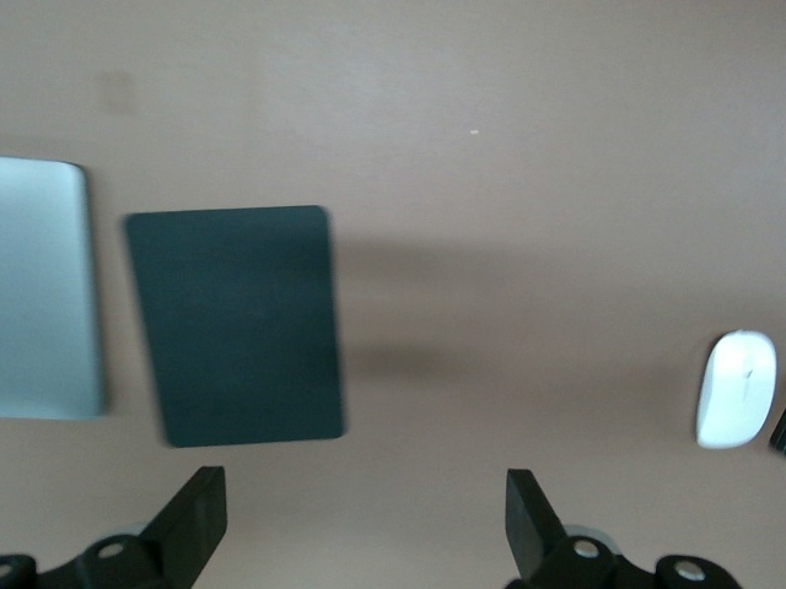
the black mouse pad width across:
156 mm
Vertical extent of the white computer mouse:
25 mm
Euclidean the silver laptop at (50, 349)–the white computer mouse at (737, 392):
581 mm
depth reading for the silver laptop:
382 mm
